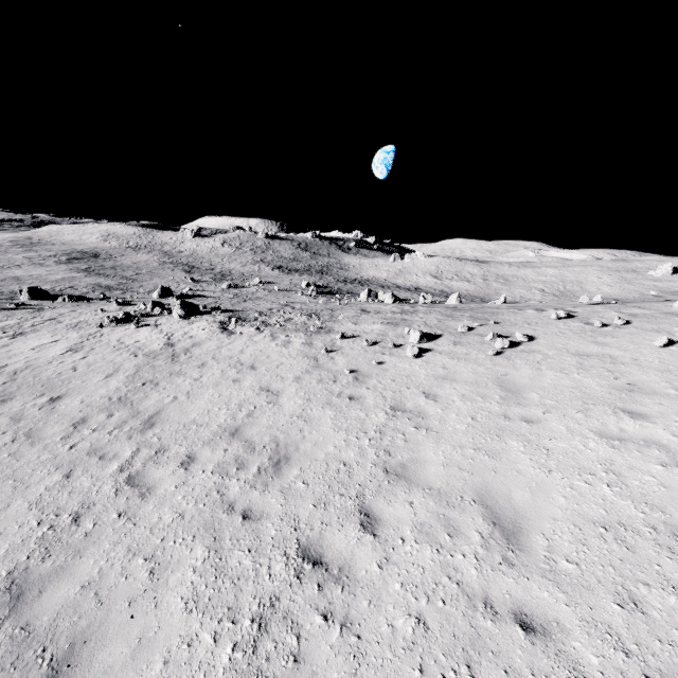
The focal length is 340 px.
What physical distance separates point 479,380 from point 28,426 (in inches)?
478

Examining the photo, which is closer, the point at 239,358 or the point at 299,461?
the point at 299,461

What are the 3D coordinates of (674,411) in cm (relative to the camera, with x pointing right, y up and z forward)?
(682, -148, 690)

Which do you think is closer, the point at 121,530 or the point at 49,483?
the point at 121,530

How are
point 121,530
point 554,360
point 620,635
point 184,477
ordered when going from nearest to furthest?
point 620,635 < point 121,530 < point 184,477 < point 554,360

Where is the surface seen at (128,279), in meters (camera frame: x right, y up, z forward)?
(-29.56, 8.41, 47.66)

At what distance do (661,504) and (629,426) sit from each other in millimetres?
1979

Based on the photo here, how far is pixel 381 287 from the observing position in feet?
192

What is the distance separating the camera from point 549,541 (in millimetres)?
4789

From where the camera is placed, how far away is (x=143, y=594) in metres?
4.63

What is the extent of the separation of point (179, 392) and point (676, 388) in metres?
12.9

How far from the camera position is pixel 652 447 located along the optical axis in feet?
20.0

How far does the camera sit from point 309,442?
24.8 ft

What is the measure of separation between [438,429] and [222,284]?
1658 inches

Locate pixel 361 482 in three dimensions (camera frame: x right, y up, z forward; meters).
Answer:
(0.42, -2.64, 6.25)

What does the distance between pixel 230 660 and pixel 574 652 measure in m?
3.77

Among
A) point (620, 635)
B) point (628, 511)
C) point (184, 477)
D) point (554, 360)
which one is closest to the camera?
point (620, 635)

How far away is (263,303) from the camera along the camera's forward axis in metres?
30.1

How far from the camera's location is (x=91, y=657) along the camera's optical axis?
13.1 feet

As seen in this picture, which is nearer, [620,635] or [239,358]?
[620,635]

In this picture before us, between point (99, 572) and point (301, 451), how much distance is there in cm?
369

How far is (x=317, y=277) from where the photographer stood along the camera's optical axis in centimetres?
6788

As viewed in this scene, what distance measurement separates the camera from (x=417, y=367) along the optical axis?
1077 centimetres
